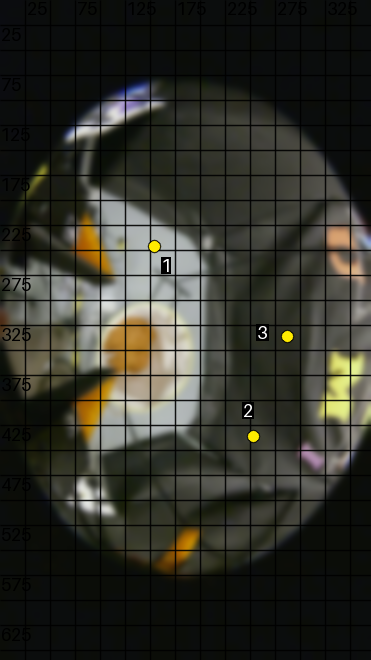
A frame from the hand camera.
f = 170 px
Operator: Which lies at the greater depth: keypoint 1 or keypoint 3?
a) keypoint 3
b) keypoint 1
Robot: b
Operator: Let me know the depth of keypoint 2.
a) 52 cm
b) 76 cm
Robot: b
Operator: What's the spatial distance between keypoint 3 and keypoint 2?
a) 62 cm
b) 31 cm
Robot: a
